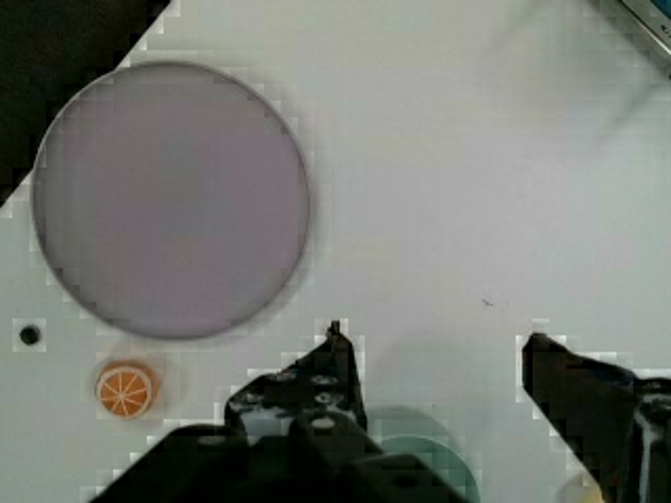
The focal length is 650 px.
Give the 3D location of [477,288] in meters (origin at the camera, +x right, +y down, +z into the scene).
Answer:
(0.121, 0.031, 0.556)

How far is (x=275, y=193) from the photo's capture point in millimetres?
531

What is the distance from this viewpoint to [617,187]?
568mm

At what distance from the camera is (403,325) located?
54.9 centimetres

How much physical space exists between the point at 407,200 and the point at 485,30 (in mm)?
159

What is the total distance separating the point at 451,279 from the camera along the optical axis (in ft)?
1.816

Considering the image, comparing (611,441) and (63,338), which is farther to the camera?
(63,338)

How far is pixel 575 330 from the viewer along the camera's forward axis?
0.566 metres

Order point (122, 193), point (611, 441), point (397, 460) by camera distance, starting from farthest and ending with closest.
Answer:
point (122, 193), point (611, 441), point (397, 460)

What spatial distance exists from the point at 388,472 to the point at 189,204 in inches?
18.04

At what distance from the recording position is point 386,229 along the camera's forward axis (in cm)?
54.7

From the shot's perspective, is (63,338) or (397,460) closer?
(397,460)

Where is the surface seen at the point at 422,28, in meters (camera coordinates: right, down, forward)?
(0.073, -0.188, 0.546)

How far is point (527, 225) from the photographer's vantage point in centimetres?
56.0

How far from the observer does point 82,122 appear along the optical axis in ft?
1.666

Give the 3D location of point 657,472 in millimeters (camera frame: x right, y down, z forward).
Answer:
(58, 40, 120)

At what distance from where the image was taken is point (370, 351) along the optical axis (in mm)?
547

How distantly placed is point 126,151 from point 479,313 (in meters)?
0.321

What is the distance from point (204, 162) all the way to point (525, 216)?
0.902 feet

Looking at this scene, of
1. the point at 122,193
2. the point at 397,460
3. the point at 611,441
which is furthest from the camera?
the point at 122,193

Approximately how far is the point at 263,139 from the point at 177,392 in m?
0.222

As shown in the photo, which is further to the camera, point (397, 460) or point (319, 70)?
point (319, 70)

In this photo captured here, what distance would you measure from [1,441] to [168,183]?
0.838 feet
